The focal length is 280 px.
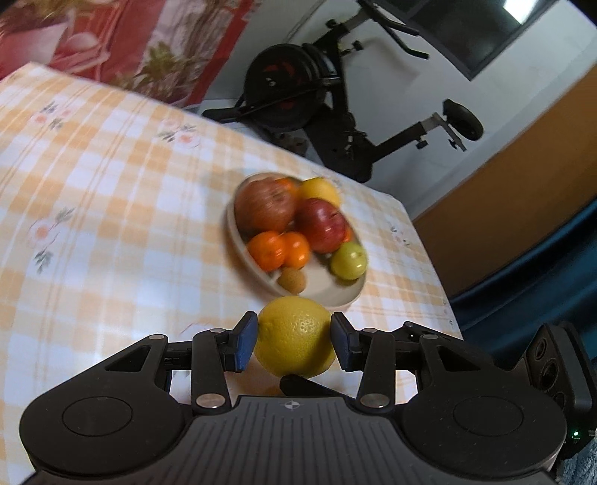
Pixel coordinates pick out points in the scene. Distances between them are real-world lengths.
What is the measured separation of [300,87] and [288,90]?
7.2 centimetres

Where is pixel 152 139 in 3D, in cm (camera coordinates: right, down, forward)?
(-17.9, -14.6, 30.5)

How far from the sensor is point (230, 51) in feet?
2.52

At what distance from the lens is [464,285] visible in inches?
33.55

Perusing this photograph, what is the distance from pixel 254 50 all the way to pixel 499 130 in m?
1.34

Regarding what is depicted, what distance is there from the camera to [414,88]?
1.12m

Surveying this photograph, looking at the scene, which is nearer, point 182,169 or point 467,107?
point 182,169

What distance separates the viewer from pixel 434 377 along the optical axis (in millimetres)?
63

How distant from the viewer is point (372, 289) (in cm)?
39.3

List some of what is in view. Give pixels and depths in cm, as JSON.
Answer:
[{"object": "exercise bike", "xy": [336, 108], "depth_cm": 113.1}, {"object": "large yellow lemon", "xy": [295, 336], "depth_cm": 14.8}, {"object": "beige plate", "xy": [325, 289], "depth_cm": 33.0}]

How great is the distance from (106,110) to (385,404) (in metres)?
0.42

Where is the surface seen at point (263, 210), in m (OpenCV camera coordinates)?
(-0.028, -0.042, 0.273)

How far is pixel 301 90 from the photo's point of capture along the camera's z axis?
1.14 meters

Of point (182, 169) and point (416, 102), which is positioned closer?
point (182, 169)

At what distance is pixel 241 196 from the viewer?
0.28 metres

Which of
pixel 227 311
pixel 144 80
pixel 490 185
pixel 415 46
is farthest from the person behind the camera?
pixel 415 46

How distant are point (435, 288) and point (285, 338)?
476 millimetres

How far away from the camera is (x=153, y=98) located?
0.67 m
